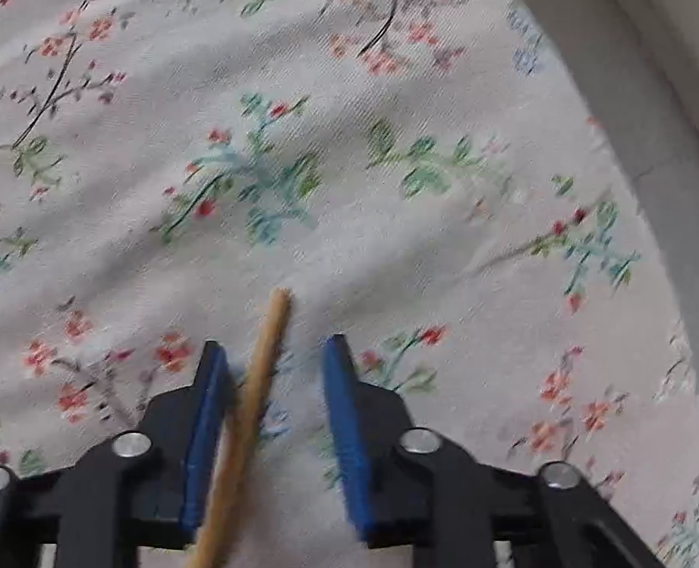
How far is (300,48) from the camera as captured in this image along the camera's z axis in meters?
0.132

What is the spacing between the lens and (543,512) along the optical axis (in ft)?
0.231

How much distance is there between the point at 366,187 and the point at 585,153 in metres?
0.077

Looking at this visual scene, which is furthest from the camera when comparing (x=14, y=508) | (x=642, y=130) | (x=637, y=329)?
(x=642, y=130)

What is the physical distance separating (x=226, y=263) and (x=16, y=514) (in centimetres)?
8.4

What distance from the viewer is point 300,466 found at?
0.120 m

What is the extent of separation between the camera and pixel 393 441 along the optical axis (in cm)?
8.7

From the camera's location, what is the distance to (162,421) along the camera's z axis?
3.38 inches

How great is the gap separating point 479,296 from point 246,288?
0.212ft

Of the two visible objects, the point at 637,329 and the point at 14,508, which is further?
the point at 637,329

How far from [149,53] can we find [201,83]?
2.3cm

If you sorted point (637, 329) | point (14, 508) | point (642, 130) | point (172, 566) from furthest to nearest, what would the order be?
point (642, 130), point (637, 329), point (172, 566), point (14, 508)

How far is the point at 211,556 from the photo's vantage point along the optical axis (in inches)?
4.47

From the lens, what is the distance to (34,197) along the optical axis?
12.0 cm

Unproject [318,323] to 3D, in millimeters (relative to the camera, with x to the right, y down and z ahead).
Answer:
(-8, 10, 124)

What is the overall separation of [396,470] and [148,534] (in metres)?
0.045

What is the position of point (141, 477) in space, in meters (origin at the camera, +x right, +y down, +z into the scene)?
(-0.035, 0.035, 0.072)

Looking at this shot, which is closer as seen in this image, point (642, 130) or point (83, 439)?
point (83, 439)

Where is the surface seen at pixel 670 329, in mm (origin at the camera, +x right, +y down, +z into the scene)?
(114, 18, 136)

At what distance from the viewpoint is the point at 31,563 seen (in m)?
0.059

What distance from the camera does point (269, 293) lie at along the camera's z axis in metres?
0.124

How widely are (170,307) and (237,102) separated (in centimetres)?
6.3

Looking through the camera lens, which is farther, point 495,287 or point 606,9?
point 606,9
